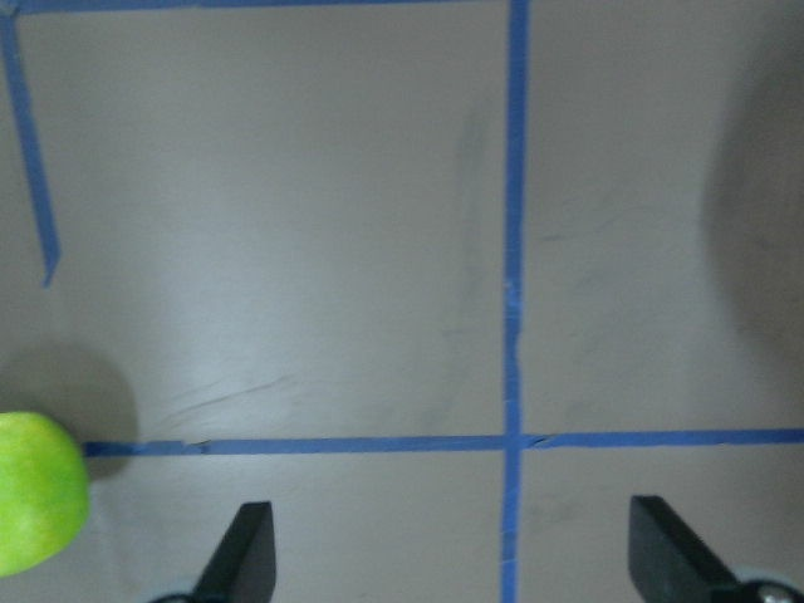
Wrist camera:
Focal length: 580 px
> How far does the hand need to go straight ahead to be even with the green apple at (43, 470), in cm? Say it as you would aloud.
Thirteen centimetres
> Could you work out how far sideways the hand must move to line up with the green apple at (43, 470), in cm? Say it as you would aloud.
Left by nineteen centimetres
